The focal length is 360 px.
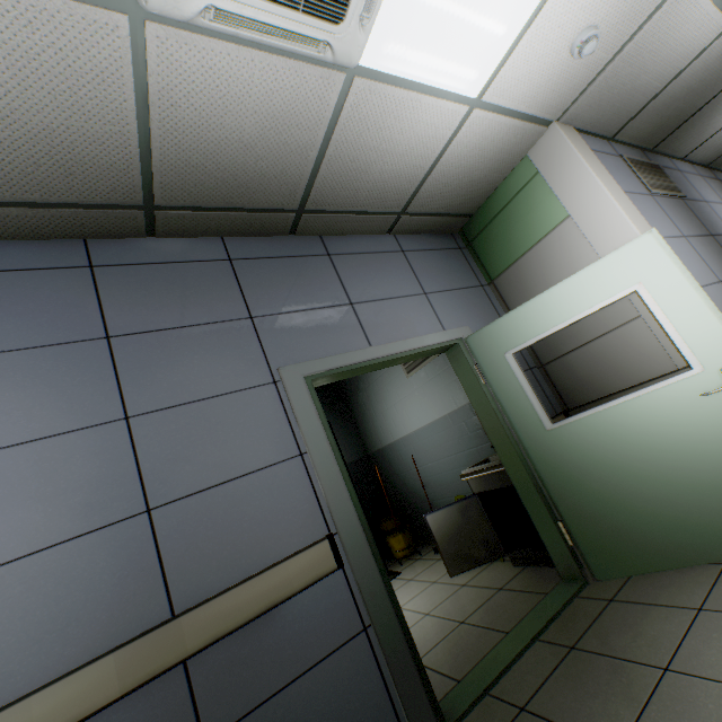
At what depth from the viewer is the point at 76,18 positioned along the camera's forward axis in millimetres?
1350

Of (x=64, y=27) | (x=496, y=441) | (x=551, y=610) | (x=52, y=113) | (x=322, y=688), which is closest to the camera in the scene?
(x=64, y=27)

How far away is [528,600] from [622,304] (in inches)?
95.7

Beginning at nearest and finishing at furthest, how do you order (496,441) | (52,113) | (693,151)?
(52,113), (496,441), (693,151)

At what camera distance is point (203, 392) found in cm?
211

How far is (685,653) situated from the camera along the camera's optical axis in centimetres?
174

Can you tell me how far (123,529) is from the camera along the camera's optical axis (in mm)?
1684

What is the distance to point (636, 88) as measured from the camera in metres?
2.99

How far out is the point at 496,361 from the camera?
299 cm

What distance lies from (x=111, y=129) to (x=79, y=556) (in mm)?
1971

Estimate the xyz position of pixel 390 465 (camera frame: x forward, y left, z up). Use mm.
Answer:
(5965, -494, -1724)

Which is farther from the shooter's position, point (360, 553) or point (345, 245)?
point (345, 245)

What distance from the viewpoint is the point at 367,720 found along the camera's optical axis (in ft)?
5.77

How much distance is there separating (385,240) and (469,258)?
1.05m

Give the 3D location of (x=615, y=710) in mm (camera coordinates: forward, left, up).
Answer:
(1617, -1140, -1564)

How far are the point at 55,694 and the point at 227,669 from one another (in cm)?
62

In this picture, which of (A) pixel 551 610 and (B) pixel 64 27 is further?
(A) pixel 551 610

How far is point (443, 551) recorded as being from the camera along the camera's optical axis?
3674 mm

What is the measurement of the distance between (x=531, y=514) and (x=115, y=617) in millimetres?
2820

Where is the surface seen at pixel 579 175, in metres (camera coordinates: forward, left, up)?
(2.89, -1.75, 1.49)

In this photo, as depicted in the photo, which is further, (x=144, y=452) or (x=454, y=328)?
(x=454, y=328)

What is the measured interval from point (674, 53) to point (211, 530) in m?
4.64

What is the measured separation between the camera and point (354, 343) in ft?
8.95
